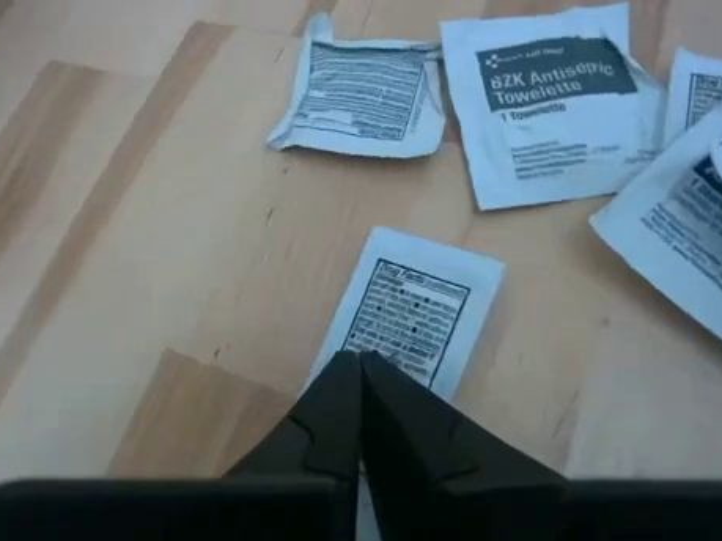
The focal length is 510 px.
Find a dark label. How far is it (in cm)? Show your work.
Pixel: (549, 69)
Edge pixels: (483, 80), (623, 61)
Apparent span = √((623 - 483)² + (80 - 61)²) = 141 px
True span ≈ 3.5 cm
Distance from the camera = focal length × true span / apparent span = 510 × 3.5 / 141 = 12.7 cm
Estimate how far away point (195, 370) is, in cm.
11.8
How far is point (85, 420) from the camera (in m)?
0.119
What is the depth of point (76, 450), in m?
0.117
